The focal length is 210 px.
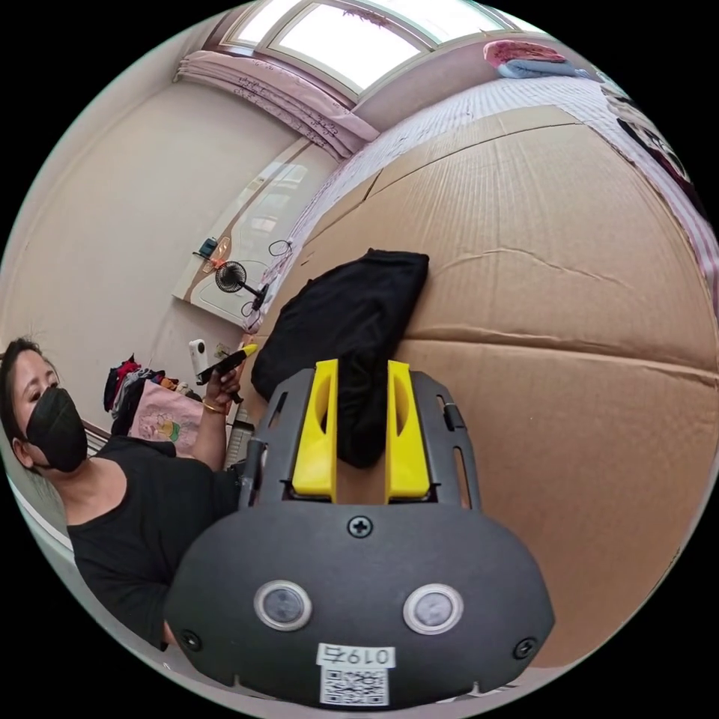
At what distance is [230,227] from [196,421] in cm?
178.2

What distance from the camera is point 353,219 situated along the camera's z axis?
2.274 feet

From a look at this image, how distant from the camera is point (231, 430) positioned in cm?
137.2

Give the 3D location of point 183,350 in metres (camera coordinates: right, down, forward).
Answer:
(-1.693, -0.142, 1.556)

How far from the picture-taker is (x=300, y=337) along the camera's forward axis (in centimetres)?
53.0

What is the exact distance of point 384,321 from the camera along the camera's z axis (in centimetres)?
29.6

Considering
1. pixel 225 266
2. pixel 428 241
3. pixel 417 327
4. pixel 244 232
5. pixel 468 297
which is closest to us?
pixel 468 297

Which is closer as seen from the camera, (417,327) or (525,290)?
(525,290)

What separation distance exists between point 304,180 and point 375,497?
2952 mm

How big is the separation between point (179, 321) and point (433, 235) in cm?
218.9

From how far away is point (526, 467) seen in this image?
132mm

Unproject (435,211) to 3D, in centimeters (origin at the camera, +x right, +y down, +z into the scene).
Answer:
(14.9, -31.5, 34.9)

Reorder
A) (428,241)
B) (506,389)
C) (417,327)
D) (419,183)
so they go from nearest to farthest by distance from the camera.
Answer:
(506,389) < (417,327) < (428,241) < (419,183)

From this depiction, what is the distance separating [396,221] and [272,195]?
221.7 centimetres

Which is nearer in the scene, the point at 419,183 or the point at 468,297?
the point at 468,297

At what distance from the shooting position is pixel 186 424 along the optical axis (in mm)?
1166

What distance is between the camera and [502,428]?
16.1cm

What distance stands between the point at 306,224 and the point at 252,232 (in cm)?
58.3

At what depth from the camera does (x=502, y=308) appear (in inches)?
7.77

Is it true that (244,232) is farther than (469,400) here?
Yes

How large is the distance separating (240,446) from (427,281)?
1.72 m

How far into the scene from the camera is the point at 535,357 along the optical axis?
15.7 cm

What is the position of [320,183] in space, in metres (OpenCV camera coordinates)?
(-0.508, -2.186, 1.953)
